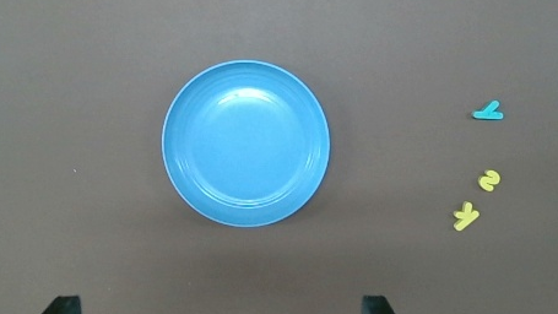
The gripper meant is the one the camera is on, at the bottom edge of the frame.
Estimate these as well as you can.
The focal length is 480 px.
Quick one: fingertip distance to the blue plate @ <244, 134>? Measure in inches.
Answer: 16.3
